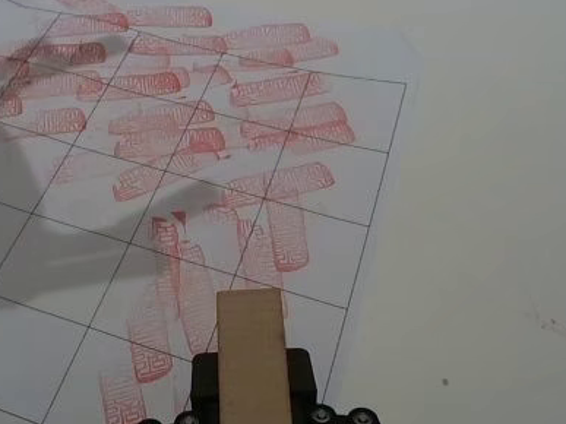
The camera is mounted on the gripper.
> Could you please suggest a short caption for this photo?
Red stamp marks on gridded paper
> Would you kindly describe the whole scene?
A white sheet with a dark grid lies on a pale surface, covered in many overlapping red stamped marks. At the bottom, a light brown rectangular block sits in front of black parts that look like a gripper. A shadow falls across the left side of the sheet.
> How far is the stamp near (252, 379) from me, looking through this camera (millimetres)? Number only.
151
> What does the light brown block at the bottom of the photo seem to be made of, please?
It looks like wood.
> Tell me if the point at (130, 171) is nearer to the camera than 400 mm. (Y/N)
Y.
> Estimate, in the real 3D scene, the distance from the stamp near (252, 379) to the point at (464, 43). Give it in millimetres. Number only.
168
